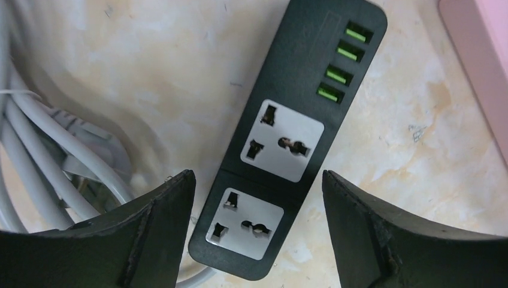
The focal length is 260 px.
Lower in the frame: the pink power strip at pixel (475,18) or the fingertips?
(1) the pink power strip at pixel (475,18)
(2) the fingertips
(2)
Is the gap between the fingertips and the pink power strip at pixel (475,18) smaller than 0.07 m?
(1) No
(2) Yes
(1)
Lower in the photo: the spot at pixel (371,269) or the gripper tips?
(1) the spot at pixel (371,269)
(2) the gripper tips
(1)
